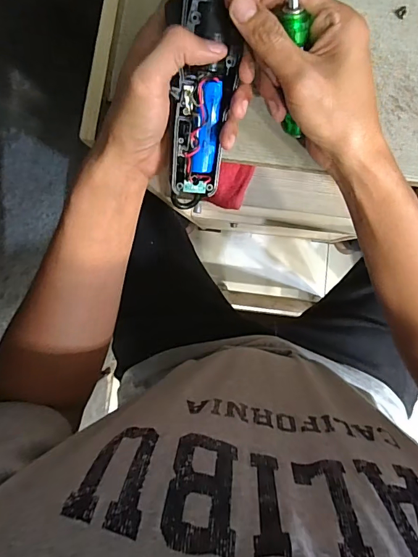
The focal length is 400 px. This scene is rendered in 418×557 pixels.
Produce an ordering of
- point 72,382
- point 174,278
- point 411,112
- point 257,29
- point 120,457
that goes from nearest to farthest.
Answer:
point 257,29 < point 120,457 < point 411,112 < point 72,382 < point 174,278

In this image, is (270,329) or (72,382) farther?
(270,329)

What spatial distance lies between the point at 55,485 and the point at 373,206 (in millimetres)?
268

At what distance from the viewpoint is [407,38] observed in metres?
0.303

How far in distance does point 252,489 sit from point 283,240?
964mm

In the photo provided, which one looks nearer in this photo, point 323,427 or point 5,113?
point 323,427

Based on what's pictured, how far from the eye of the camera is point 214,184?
0.306 m

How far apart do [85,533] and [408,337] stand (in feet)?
0.875

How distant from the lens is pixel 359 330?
593 millimetres

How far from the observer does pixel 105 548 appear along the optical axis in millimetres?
223

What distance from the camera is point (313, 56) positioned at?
9.23 inches

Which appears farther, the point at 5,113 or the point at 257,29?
the point at 5,113

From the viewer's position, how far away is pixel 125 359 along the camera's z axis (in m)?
0.666

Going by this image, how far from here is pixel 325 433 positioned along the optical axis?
32.4 centimetres

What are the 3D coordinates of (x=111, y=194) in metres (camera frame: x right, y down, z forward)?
(-0.073, -0.066, 0.310)

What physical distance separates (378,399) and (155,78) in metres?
0.523

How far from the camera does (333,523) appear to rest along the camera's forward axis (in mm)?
238

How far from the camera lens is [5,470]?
29.0cm

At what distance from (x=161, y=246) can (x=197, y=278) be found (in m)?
0.083

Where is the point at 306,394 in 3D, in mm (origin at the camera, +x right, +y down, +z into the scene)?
(95, 106, 391)

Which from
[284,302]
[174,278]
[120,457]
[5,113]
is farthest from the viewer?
[284,302]

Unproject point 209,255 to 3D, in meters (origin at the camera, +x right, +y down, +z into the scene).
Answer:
(0.007, -0.077, 1.186)

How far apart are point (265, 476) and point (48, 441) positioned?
6.41 inches
